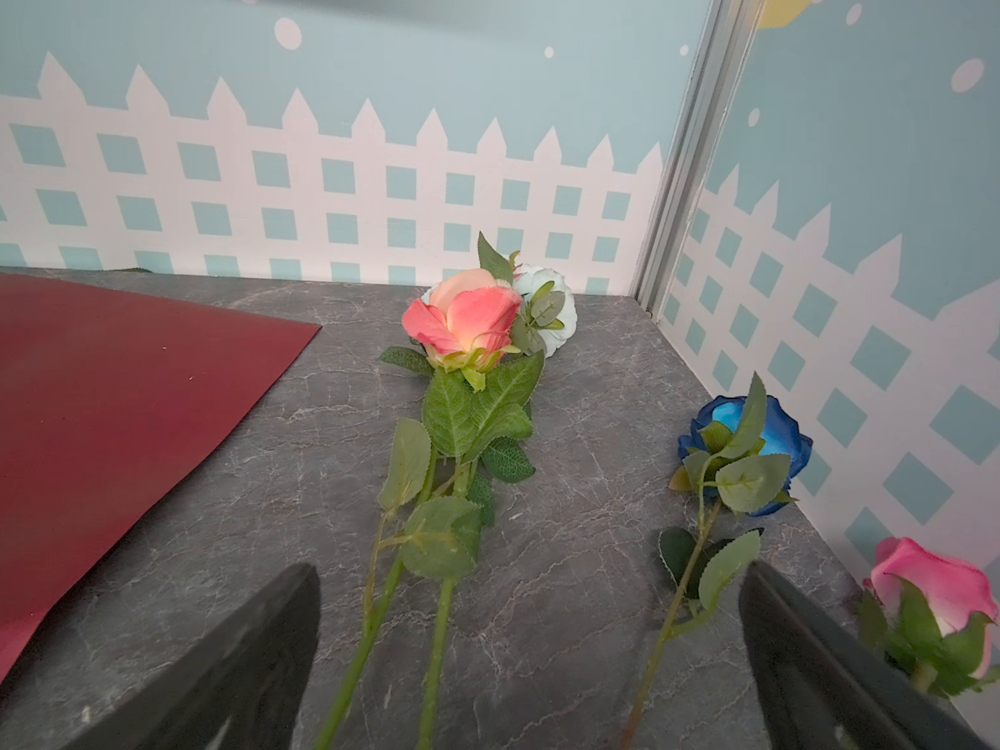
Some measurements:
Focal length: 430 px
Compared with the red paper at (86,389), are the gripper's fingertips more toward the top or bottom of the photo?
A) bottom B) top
A
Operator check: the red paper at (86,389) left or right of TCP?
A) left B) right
A
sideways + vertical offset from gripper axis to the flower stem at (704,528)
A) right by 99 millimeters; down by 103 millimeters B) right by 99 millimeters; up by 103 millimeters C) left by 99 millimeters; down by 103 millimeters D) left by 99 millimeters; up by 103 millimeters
A
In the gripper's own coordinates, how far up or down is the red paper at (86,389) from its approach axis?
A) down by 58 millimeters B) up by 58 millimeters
A
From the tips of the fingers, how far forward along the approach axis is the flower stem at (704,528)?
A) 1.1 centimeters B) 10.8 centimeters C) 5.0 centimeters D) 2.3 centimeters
B
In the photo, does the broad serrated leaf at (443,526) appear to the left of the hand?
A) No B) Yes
B
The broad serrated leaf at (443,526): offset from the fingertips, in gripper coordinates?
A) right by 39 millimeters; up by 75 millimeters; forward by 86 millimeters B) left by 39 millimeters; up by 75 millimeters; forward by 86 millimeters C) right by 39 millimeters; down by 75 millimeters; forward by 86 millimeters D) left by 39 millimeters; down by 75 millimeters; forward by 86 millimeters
D
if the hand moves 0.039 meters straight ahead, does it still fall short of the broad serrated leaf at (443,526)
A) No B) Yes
B
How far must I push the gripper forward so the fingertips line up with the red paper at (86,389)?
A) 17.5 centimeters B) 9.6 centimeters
A
